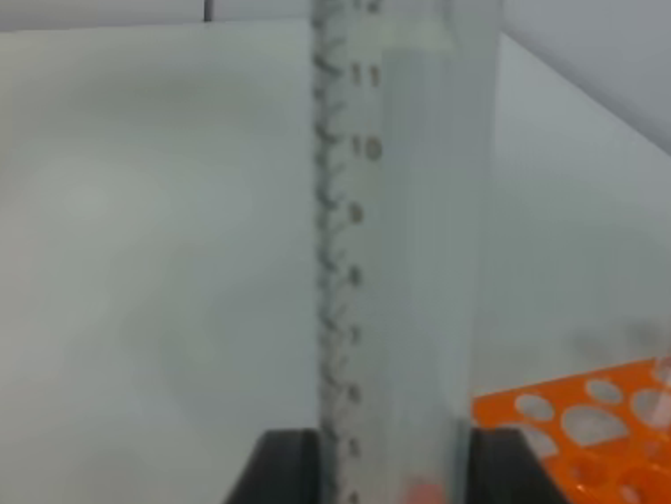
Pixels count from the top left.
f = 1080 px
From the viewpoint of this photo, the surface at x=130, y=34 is 811 mm away.
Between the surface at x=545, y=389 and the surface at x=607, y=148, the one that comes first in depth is the surface at x=545, y=389.
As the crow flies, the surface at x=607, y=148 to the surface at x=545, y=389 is 383 mm.
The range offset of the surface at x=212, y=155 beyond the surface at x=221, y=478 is 222 mm.
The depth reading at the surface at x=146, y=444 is 474 mm.
